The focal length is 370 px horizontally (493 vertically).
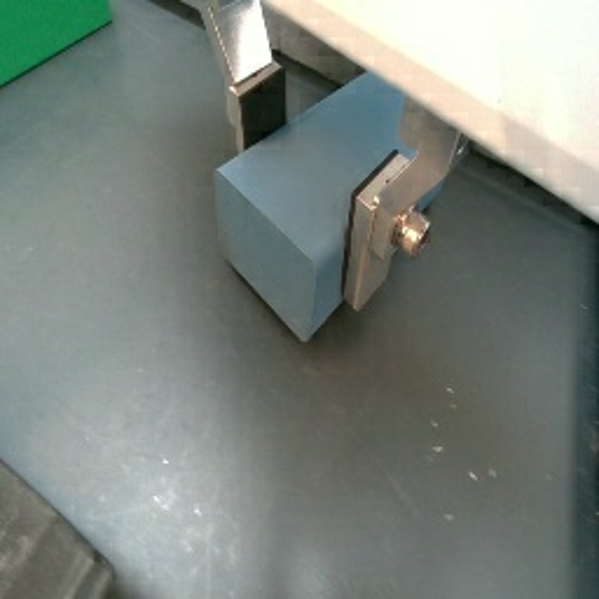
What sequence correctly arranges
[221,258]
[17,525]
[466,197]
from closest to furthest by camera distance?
[17,525], [221,258], [466,197]

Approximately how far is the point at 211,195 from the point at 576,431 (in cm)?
16.8

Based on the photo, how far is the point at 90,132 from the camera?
185 millimetres

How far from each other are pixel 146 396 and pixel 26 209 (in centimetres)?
9.1

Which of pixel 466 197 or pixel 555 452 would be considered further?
pixel 466 197

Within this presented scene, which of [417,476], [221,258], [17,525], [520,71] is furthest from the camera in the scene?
[221,258]

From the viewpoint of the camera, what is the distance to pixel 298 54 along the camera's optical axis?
221 millimetres

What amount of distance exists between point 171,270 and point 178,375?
0.121 feet

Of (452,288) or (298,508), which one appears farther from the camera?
(452,288)

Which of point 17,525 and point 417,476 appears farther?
point 417,476

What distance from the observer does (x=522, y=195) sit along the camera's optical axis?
0.648 ft

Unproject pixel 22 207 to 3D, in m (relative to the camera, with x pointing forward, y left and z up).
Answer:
(0.158, 0.118, 0.030)

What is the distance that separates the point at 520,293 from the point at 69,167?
0.22 m

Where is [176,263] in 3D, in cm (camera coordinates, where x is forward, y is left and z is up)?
(15.3, 4.9, 1.1)

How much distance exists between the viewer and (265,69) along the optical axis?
0.455 ft

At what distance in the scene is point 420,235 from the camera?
10.5 centimetres

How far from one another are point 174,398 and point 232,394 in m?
0.02

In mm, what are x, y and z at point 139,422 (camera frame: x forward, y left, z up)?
(121, 51, -31)

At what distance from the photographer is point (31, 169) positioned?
6.65 inches

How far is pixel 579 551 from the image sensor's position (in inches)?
4.63

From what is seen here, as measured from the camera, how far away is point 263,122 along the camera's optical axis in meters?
0.14

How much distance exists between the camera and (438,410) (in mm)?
135

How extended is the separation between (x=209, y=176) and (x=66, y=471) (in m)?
0.11
